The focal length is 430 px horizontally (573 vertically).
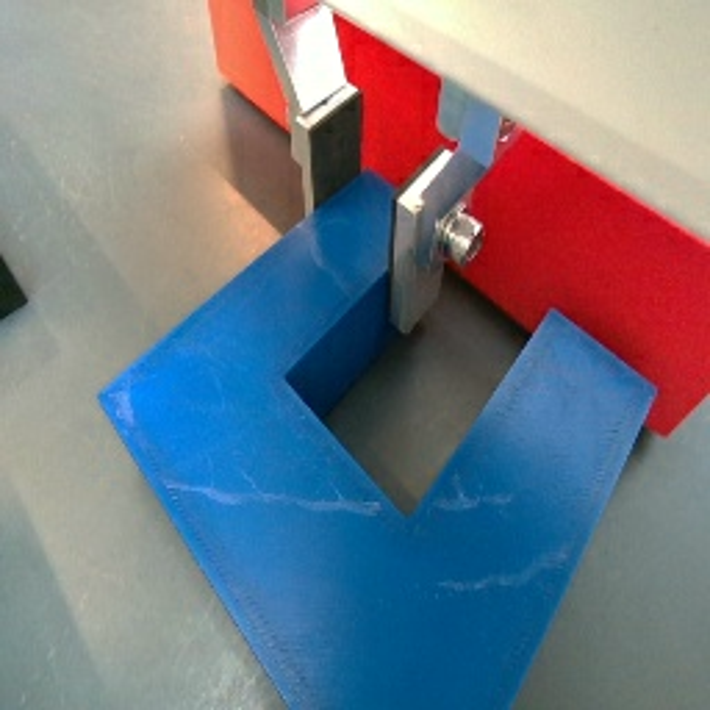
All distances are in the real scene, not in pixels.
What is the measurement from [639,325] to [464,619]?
0.272 ft

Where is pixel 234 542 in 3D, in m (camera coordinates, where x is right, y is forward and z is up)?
(-0.025, 0.097, -0.032)

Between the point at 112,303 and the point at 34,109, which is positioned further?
the point at 34,109

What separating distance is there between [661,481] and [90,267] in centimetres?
20.6

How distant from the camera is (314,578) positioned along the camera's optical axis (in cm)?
9.4

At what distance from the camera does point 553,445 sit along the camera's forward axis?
11.0 centimetres

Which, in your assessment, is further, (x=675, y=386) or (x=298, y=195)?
(x=298, y=195)

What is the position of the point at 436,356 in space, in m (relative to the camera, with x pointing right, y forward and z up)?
(0.031, 0.152, -0.001)

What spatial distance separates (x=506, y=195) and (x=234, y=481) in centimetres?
10.3

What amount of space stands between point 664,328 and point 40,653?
0.573 ft

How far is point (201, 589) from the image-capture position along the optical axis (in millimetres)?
114

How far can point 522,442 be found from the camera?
11.0cm

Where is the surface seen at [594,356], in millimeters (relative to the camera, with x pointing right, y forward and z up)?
(71, 124, 0)

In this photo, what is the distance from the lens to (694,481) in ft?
0.44

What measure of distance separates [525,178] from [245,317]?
0.09 m

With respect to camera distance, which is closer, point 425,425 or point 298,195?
point 425,425

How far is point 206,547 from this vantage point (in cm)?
9.7

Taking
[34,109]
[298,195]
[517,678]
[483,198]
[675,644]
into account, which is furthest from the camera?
[34,109]

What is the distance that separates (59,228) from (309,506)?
0.14 m

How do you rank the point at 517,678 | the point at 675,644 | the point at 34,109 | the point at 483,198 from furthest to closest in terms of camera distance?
the point at 34,109 → the point at 483,198 → the point at 675,644 → the point at 517,678

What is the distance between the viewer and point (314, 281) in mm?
135

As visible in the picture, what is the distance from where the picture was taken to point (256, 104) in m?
0.21

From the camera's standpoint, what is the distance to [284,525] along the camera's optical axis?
0.325ft
